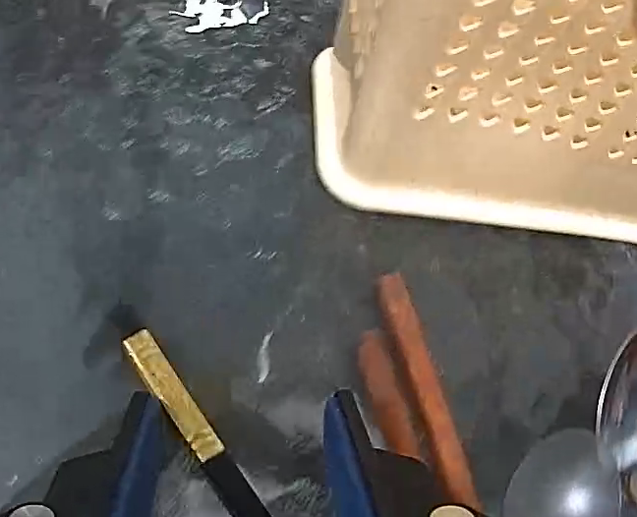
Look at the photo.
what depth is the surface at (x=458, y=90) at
Estimated at 13.3 cm.
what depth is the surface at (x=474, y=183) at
Estimated at 16.6 cm.
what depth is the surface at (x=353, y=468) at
Estimated at 9.6 cm.
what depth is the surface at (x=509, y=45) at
Estimated at 12.0 cm.
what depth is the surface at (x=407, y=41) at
Estimated at 12.0 cm.
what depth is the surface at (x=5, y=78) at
Estimated at 16.8 cm.
